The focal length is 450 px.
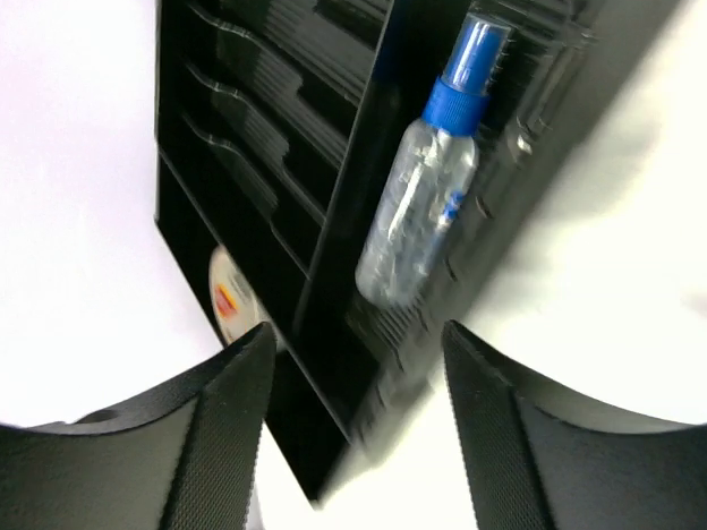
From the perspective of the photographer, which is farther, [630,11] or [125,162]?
[125,162]

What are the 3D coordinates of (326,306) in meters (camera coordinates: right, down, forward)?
(-0.016, 0.025, 0.270)

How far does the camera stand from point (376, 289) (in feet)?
0.707

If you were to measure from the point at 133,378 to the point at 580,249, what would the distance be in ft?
1.530

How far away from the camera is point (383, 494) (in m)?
0.305

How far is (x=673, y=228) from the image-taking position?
0.473 ft

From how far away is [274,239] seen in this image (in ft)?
1.086

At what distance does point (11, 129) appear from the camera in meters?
0.409

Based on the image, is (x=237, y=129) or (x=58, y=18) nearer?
(x=237, y=129)

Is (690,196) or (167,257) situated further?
(167,257)

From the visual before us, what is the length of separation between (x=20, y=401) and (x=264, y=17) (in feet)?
1.337

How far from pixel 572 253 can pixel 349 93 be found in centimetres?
14.0

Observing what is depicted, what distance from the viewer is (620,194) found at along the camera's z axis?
0.155 meters

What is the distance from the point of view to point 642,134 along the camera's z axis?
0.146 meters

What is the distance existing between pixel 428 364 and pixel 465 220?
71 mm

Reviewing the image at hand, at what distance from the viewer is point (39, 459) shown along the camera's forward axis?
0.046 metres

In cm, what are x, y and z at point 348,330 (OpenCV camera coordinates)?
(-0.3, 4.1, 28.2)

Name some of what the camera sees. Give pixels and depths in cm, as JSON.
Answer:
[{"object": "blue cap", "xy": [457, 107], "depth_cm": 16.2}]
